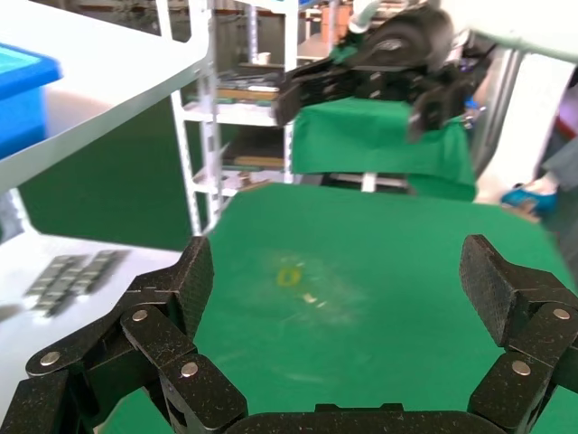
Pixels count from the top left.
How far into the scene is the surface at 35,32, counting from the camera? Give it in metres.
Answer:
Approx. 0.550 metres
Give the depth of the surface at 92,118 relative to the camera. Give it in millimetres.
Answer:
Approx. 377 millimetres
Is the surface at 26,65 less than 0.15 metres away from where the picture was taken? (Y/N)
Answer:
N
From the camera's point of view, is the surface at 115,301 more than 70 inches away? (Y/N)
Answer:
N
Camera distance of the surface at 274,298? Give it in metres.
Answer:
Approx. 0.571 metres
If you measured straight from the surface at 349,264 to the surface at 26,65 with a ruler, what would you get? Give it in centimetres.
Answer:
Approx. 48.3 centimetres
